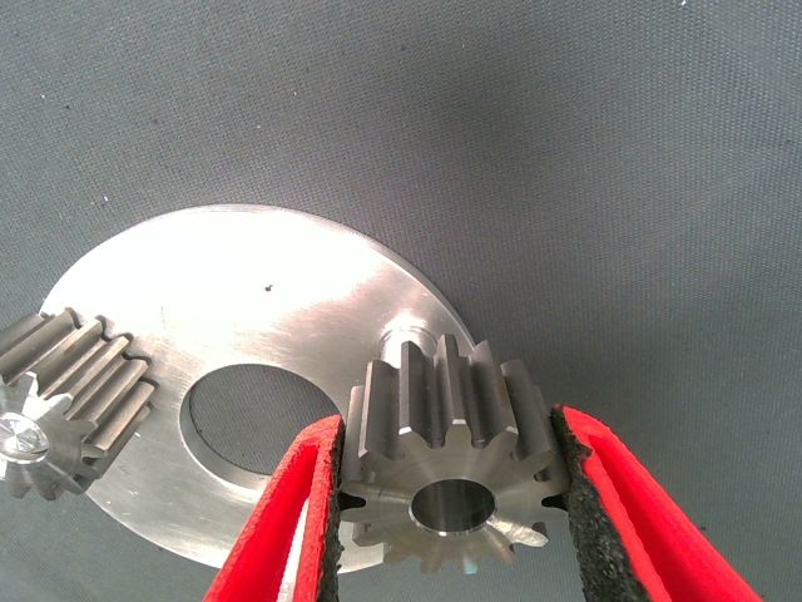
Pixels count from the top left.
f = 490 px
Q1. How wide is the gear @ (x=455, y=475) from the gripper's point of view, in cm?
A1. 3.8 centimeters.

Q2. Is it the silver carrier disc @ (x=218, y=287) or the gear @ (x=455, y=475) that's farther from the camera?
A2. The silver carrier disc.

Q3. Estimate the true distance between the silver carrier disc @ (x=218, y=287) and the gear @ (x=455, y=475). (Unit: cm)
A3. 7.9 centimeters.

